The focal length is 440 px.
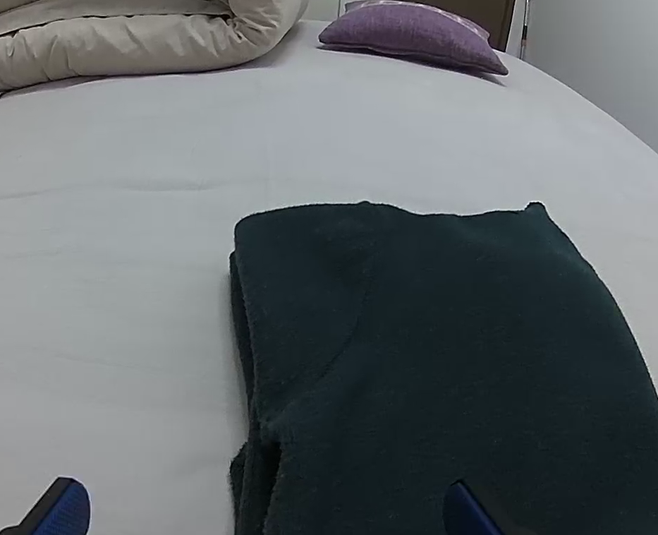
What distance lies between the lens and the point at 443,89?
732mm

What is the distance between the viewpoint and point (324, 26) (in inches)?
46.67

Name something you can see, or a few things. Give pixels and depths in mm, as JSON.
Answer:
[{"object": "white bed", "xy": [53, 289], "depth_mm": 258}, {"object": "rolled beige duvet", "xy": [122, 27], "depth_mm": 639}, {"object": "purple cushion", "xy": [411, 32], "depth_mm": 869}, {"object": "dark green knitted garment", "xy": [441, 400], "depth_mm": 184}]

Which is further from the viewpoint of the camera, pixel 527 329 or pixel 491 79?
pixel 491 79

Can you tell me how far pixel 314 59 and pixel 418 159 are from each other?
1.501 ft

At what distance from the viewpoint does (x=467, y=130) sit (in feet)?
1.888

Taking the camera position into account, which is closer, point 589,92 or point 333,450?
point 333,450

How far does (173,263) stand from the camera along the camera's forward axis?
28.8cm

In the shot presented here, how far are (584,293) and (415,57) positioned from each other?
0.834 meters

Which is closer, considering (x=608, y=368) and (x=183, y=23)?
(x=608, y=368)

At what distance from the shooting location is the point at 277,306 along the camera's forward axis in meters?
0.209

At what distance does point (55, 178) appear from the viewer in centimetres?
38.2

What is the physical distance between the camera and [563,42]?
203.4cm

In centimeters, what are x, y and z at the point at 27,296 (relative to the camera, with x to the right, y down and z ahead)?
(-20.9, 1.1, 25.0)

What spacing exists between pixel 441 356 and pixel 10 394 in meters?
0.236

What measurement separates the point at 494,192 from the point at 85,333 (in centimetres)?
40.1

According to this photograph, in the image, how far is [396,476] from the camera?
15.4cm

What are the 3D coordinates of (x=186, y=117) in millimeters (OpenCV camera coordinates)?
(-172, -197, 509)
